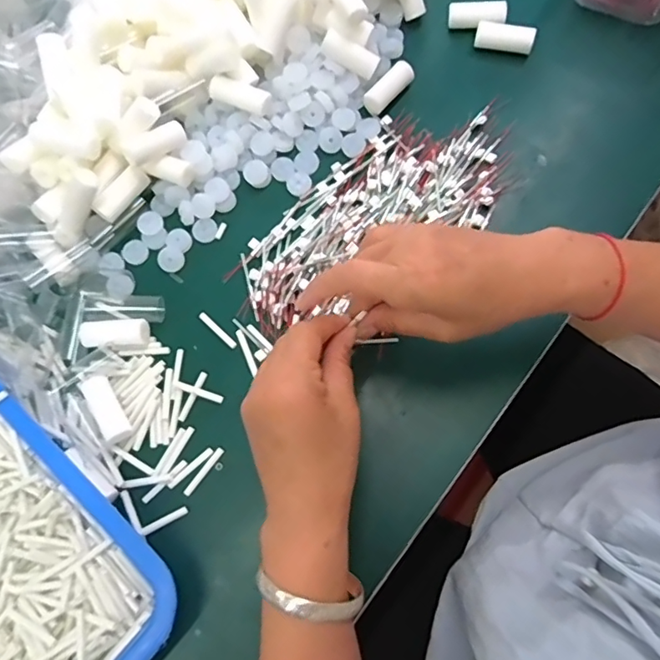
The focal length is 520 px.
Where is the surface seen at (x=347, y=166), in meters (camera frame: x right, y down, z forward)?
(0.015, -0.140, 0.450)

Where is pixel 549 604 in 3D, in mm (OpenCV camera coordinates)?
(124, 155, 295)

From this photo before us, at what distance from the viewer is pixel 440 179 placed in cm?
43.0

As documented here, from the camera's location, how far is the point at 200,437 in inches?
15.69

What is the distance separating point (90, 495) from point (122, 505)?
2.8 centimetres

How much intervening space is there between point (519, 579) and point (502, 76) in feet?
1.36

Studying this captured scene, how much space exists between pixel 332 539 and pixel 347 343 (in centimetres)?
11.4

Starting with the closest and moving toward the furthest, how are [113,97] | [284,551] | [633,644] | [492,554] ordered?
[633,644]
[284,551]
[492,554]
[113,97]

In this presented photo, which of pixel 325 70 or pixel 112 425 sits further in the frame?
pixel 325 70

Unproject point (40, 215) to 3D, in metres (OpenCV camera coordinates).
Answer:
(-0.235, -0.093, 0.425)

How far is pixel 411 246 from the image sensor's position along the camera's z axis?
0.29 m

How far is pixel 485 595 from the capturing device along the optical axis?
1.108 ft

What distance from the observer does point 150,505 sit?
385 millimetres

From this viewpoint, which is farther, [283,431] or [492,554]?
[492,554]

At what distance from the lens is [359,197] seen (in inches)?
17.20

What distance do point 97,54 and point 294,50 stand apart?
0.530ft

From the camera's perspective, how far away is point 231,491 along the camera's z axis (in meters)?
0.39

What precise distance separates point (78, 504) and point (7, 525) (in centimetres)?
5.2

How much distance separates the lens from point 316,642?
0.966ft

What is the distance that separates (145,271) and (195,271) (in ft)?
0.14

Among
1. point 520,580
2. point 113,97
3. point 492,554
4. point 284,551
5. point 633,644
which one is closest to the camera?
point 633,644

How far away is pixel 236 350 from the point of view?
1.361ft

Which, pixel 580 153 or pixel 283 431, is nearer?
pixel 283 431
